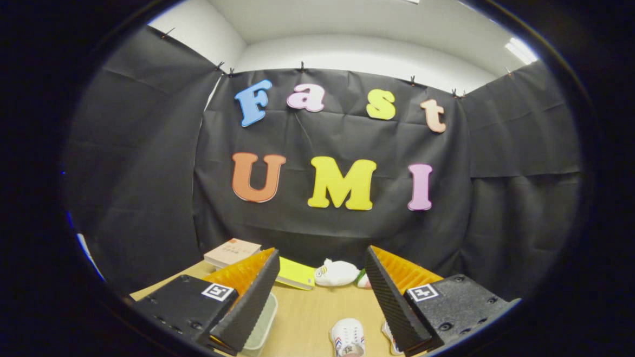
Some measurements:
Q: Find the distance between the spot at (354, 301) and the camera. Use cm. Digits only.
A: 47.0
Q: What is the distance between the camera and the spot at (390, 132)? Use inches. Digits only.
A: 34.0
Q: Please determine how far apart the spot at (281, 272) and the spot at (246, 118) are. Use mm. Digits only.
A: 946
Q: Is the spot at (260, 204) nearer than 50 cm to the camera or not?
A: no
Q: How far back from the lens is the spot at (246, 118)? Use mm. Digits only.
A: 934
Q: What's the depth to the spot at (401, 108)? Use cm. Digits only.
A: 86.8
